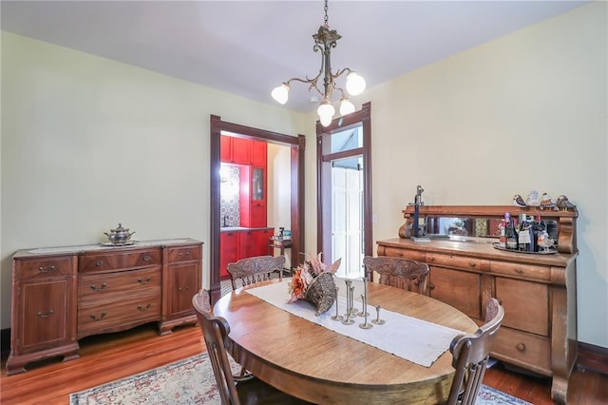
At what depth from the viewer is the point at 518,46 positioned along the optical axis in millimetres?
2650

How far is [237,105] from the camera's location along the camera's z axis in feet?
13.5

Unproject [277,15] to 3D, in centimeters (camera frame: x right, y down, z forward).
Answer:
(-21, -153, 237)

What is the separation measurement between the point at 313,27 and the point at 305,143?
2375 millimetres

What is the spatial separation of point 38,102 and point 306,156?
130 inches

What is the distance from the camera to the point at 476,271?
2.30m

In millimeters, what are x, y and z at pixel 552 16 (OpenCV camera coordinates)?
(2103, -1572, 2453)

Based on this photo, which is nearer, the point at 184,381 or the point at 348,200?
the point at 184,381

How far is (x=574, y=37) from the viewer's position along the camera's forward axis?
7.77 ft

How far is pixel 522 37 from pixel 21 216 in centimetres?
487

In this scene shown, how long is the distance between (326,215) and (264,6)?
9.92 ft

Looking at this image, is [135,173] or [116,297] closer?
[116,297]

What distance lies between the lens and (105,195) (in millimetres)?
3094

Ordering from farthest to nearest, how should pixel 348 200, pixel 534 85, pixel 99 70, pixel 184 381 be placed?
1. pixel 348 200
2. pixel 99 70
3. pixel 534 85
4. pixel 184 381

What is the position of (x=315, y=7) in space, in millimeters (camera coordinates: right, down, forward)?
(93, -1524, 2262)

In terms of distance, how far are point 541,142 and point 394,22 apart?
1636 mm

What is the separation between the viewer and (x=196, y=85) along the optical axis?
3.73m

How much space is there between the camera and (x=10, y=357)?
7.45ft

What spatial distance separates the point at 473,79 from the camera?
2936 mm

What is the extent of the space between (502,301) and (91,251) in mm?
3452

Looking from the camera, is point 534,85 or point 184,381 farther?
point 534,85

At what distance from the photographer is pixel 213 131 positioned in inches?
151

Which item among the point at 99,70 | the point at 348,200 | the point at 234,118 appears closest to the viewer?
the point at 99,70
